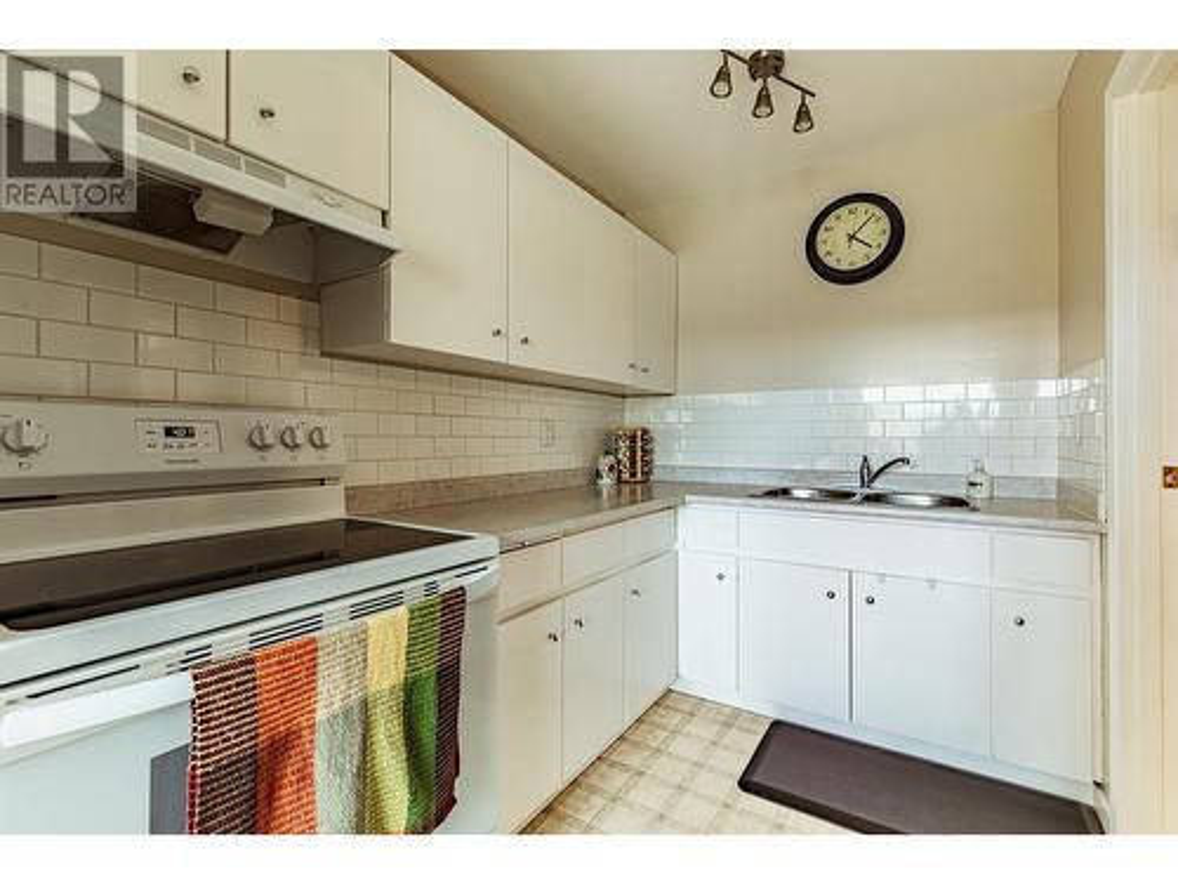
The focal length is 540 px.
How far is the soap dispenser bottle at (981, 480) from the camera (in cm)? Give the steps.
Edges: (978, 457), (978, 499)
Physical size ≈ 16.0 cm
Size in pixels = 499 - 457 = 42 px
Distance from the camera = focal length · physical size / size in pixels = 540 · 16.0 / 42 = 205.7 cm
